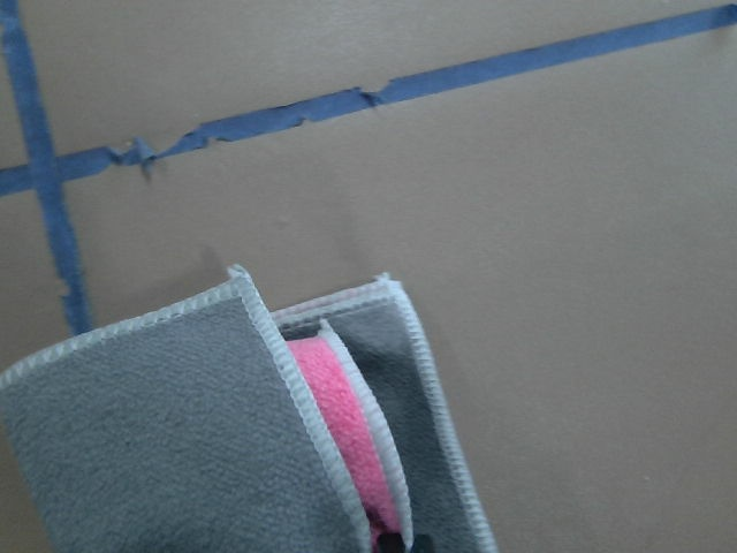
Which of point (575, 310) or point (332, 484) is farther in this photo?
point (575, 310)

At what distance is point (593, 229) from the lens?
22.9 cm

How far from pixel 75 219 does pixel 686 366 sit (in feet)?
0.834

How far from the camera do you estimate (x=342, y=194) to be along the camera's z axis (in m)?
0.217

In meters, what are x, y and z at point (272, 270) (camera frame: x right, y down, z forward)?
(-0.038, -0.004, 0.209)

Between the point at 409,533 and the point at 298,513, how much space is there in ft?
0.119

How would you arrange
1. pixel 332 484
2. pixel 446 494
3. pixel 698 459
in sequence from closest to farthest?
pixel 332 484
pixel 446 494
pixel 698 459

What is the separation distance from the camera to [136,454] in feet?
0.542

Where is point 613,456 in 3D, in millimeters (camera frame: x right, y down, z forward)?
(99, 72, 218)

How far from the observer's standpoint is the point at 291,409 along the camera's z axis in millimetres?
165

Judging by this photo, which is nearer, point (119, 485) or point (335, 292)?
point (119, 485)

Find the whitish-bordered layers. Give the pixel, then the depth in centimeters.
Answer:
(150, 426), 16.7 centimeters

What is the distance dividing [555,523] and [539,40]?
0.204m

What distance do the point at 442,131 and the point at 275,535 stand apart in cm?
16.4

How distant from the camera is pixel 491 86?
0.231 meters

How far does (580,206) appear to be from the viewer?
0.754ft

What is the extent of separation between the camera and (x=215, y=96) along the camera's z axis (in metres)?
0.215

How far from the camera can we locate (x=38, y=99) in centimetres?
20.5
